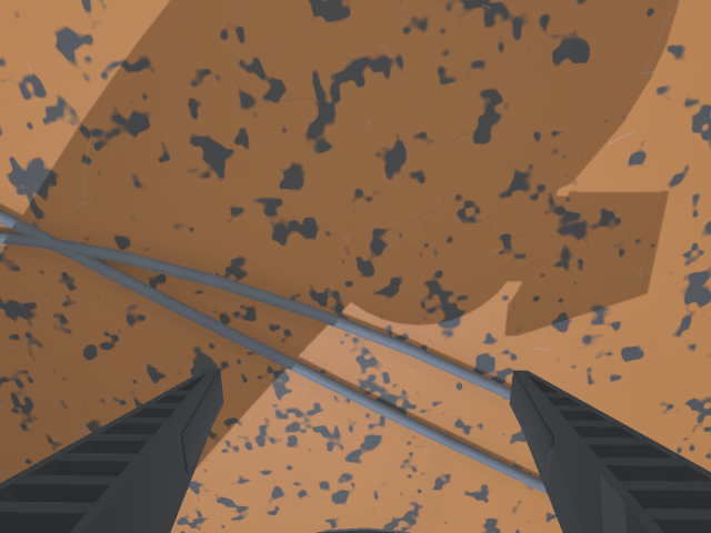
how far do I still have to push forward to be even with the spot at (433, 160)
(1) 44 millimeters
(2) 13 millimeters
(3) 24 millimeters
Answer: (3)
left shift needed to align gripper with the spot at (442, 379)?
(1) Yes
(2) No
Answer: (2)
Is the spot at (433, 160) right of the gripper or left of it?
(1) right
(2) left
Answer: (1)
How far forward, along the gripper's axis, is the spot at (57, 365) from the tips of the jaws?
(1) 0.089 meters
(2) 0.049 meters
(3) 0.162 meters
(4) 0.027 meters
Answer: (4)
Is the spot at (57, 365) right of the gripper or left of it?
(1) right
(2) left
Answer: (2)
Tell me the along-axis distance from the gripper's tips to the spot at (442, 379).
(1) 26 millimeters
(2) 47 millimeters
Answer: (1)
